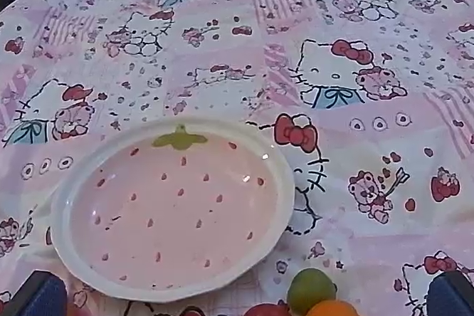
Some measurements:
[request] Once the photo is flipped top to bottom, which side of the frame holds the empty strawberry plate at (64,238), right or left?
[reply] Left.
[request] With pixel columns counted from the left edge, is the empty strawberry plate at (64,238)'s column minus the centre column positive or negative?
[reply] Negative.
